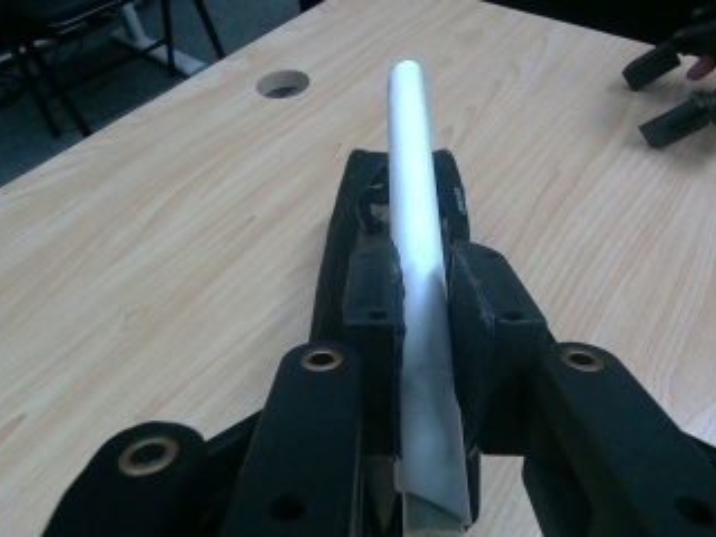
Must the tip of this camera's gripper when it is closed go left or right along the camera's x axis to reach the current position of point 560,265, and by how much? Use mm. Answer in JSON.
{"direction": "right", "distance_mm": 113}

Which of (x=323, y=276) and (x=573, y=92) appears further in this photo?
(x=573, y=92)

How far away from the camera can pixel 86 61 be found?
1.72m

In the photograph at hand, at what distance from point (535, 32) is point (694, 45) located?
0.16 m

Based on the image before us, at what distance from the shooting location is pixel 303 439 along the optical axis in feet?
0.19

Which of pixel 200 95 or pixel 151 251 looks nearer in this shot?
pixel 151 251

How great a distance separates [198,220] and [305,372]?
0.30 metres

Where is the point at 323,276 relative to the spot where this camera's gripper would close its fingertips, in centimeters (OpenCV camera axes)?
(-3.0, -0.4, 10.7)

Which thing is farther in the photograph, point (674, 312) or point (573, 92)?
point (573, 92)

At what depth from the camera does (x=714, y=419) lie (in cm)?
23.3

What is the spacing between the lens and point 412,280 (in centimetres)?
11.0

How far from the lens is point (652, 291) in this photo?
28.3 cm

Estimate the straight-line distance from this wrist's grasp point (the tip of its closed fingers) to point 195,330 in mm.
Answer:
211

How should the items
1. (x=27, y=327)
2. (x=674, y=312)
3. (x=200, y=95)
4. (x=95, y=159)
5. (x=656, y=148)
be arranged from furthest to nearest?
(x=200, y=95), (x=95, y=159), (x=656, y=148), (x=27, y=327), (x=674, y=312)

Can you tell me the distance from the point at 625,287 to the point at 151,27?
1.98 meters

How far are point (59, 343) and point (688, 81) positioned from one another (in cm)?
53.0

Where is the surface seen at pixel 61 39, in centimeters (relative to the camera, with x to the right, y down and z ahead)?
(-107.2, -83.1, 179.3)

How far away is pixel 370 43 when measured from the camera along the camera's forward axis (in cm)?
49.3

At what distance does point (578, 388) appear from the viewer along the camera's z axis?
65 millimetres

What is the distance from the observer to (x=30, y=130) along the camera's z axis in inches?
59.16

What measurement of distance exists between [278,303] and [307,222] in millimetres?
69

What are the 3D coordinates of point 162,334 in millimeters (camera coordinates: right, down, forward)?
(-115, 39, 291)

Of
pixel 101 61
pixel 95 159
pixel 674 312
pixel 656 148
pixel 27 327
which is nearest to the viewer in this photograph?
pixel 674 312

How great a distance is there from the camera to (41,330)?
0.30 metres

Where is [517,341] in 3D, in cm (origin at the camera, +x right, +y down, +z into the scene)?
(2.5, 1.1, 7.5)

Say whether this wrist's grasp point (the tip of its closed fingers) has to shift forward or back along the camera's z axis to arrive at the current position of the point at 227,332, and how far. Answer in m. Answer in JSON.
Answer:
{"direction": "forward", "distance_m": 0.175}

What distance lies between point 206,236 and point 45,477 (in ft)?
0.54
